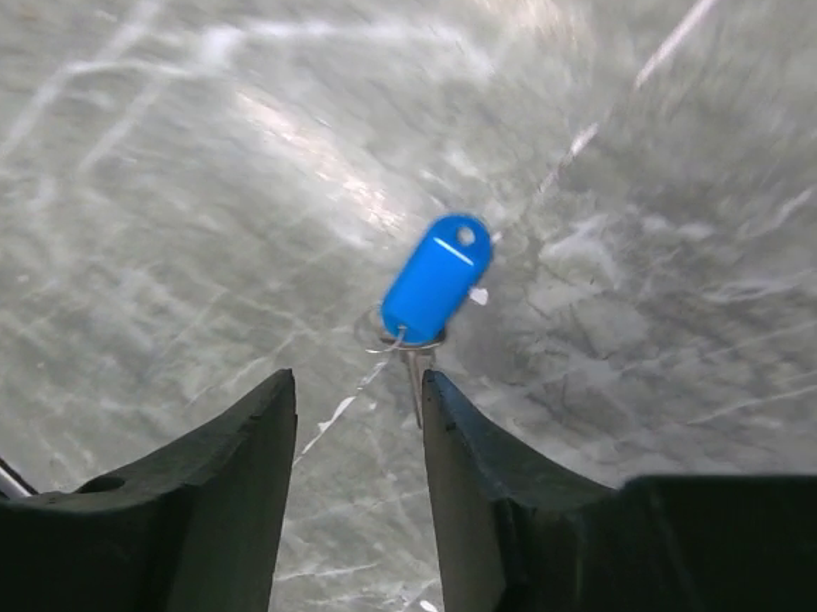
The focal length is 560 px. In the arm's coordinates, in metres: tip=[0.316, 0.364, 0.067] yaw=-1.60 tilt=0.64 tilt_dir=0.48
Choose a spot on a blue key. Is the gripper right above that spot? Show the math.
Blue key: pixel (452, 257)
Spot straight below the gripper: (407, 329)
Gap right in the image ≈ 0.014 m
Gap up in the image ≈ 0.026 m
Image right, in the arm's axes = (cos(yaw), sin(yaw)) = (cos(-1.60), sin(-1.60)) = (-0.029, -1.000)
Image up, in the arm's axes = (-sin(yaw), cos(yaw)) = (1.000, -0.029)
Move = gap right × image right + gap up × image up = 0.014 × (-0.029, -1.000) + 0.026 × (1.000, -0.029) = (0.026, -0.015) m
Target = tip + move = (0.316, 0.364) + (0.026, -0.015) = (0.342, 0.349) m
Length of the move = √(0.026² + (-0.015)²) = 0.030 m
Lined up (within 0.02 m)? 0.030 ≥ 0.02, so no
